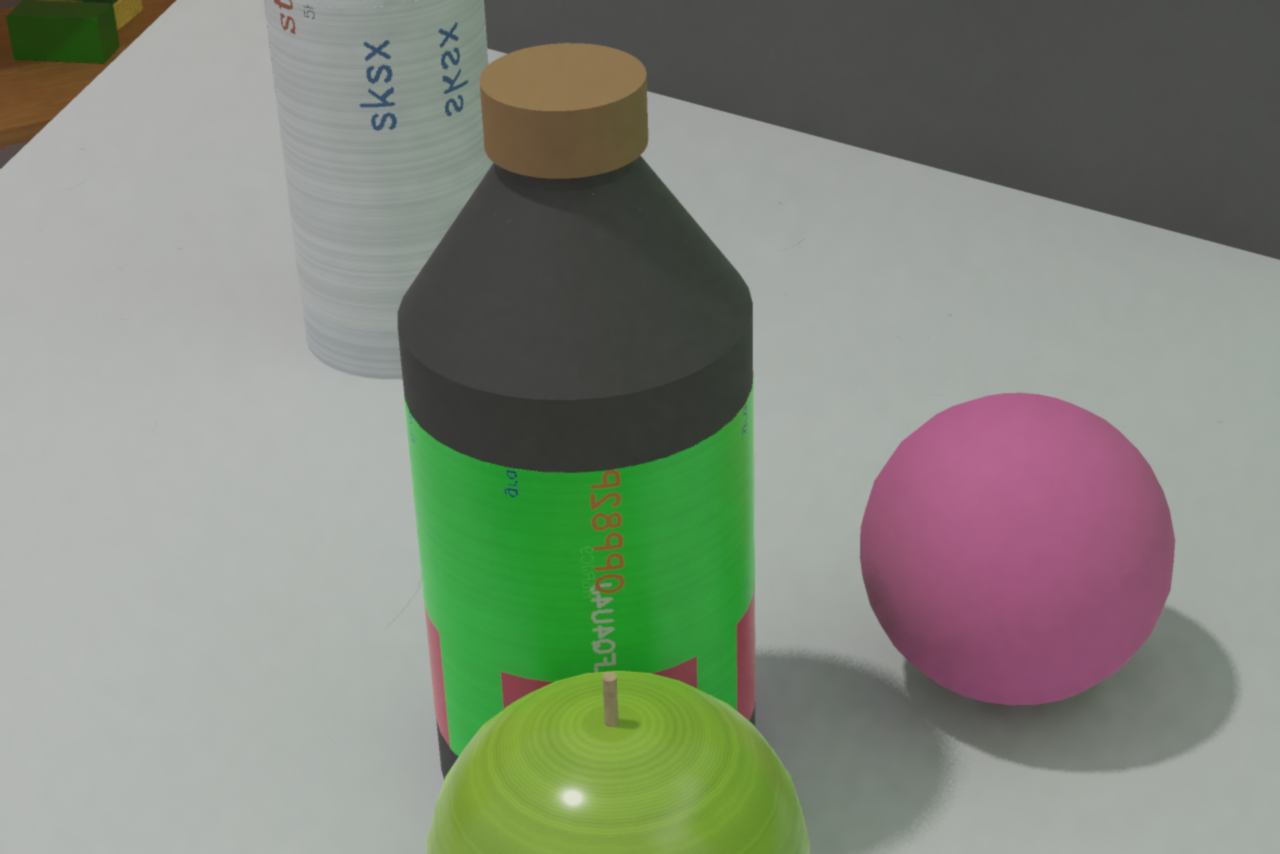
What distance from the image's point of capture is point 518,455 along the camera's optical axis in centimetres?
42.6

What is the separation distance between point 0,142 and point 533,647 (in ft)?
6.554

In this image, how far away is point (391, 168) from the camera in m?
0.604

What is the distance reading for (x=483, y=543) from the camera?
440 millimetres

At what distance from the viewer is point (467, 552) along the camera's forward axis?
1.458 ft

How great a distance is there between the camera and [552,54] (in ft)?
1.408

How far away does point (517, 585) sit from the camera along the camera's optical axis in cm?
44.2

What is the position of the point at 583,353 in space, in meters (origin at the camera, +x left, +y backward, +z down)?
(0.010, -0.418, -0.013)

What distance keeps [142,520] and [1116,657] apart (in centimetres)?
24.4

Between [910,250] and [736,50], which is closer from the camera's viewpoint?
[910,250]

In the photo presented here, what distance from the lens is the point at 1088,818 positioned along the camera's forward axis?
48.0cm

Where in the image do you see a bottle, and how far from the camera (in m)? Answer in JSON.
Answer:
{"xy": [578, 410], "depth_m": 0.419}

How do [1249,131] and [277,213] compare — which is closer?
[1249,131]

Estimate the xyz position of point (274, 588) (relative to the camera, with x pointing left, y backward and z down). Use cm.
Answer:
(8.7, -55.7, 3.8)

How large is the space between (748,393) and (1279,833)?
0.143m

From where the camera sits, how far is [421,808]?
19.25 inches

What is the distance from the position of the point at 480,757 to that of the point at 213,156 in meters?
0.391

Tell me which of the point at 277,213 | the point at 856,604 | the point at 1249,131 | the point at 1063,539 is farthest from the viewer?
the point at 277,213
